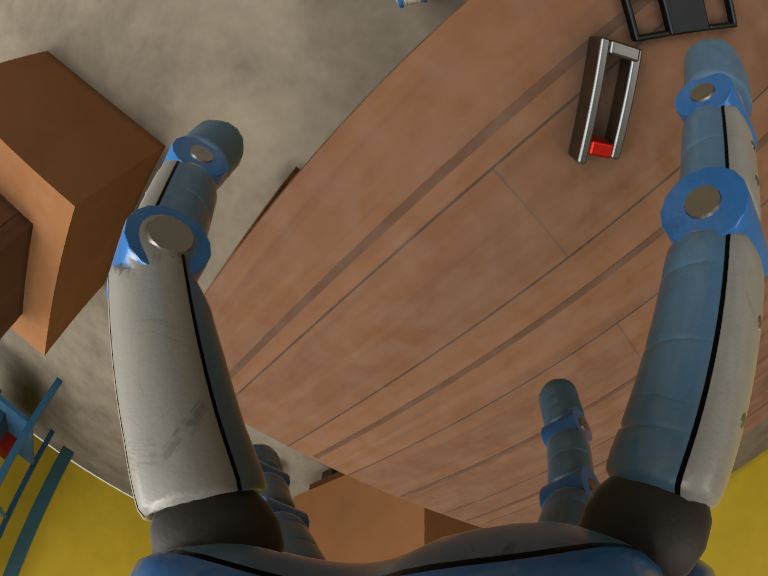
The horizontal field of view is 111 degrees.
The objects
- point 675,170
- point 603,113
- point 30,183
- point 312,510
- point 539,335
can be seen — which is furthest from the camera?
point 312,510

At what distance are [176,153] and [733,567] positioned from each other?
426.0 centimetres

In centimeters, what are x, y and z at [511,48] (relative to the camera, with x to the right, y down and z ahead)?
(11.1, -20.9, 29.1)

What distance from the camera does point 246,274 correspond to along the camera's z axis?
446 millimetres

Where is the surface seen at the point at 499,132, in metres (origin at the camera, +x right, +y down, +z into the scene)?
(0.107, -0.144, 0.338)

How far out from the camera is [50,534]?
216.6 cm

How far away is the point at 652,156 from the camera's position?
332 mm

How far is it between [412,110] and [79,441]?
357.1 centimetres

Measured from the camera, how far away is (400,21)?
2.837 ft

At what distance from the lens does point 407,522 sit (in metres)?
1.32

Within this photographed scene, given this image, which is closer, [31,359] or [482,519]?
[482,519]

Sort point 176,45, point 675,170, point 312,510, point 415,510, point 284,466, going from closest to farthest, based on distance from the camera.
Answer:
point 675,170
point 176,45
point 415,510
point 312,510
point 284,466

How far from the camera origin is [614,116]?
30.2 cm

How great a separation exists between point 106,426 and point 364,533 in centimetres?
197.6

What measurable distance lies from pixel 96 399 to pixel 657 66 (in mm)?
2829

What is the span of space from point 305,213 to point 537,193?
0.776 feet

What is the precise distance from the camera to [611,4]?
252mm

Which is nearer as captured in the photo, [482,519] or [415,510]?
[482,519]

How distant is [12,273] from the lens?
2.463 ft

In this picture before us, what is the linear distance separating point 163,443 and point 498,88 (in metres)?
0.36

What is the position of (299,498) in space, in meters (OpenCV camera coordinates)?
(-0.473, 1.179, 1.981)

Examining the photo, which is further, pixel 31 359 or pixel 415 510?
pixel 31 359

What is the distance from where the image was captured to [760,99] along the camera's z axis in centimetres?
26.8
